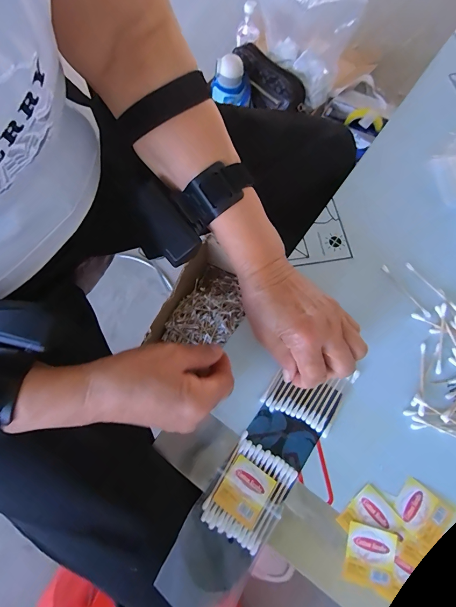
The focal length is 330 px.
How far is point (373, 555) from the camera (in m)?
0.276
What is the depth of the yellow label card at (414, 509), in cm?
29.0
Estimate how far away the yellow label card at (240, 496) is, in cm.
28.9
